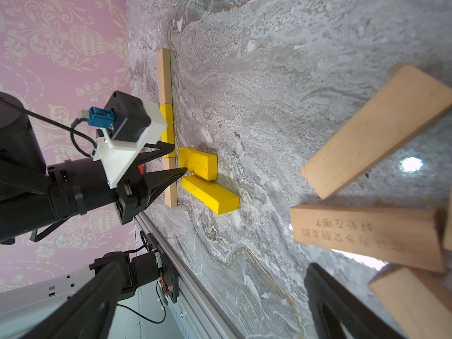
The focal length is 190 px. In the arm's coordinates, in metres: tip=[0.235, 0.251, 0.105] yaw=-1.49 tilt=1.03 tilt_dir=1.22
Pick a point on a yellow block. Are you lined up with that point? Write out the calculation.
Yellow block: at (221, 200)
Spot straight below the gripper: (304, 235)
Error right in the image ≈ -0.086 m
Error up in the image ≈ 0.006 m
Image right, in the arm's axes = (cos(yaw), sin(yaw)) = (cos(-1.49), sin(-1.49)) = (0.081, -0.997)
Image up, in the arm's axes = (-sin(yaw), cos(yaw)) = (0.997, 0.081)
Move = error right × image right + error up × image up = -0.086 × (0.081, -0.997) + 0.006 × (0.997, 0.081) = (-0.001, 0.086) m
Goal = tip + move = (0.235, 0.251) + (-0.001, 0.086) = (0.234, 0.337) m
Distance to move = √((-0.001)² + 0.086²) = 0.086 m
Lined up (within 0.02 m)? 0.086 ≥ 0.02, so no
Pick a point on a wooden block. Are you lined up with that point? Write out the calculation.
Wooden block: at (415, 98)
Spot straight below the gripper: (304, 235)
Error right in the image ≈ 0.052 m
Error up in the image ≈ 0.081 m
Image right, in the arm's axes = (cos(yaw), sin(yaw)) = (cos(-1.49), sin(-1.49)) = (0.081, -0.997)
Image up, in the arm's axes = (-sin(yaw), cos(yaw)) = (0.997, 0.081)
Move = error right × image right + error up × image up = 0.052 × (0.081, -0.997) + 0.081 × (0.997, 0.081) = (0.085, -0.045) m
Goal = tip + move = (0.235, 0.251) + (0.085, -0.045) = (0.320, 0.206) m
Distance to move = √(0.085² + (-0.045)²) = 0.096 m
Lined up (within 0.02 m)? 0.096 ≥ 0.02, so no
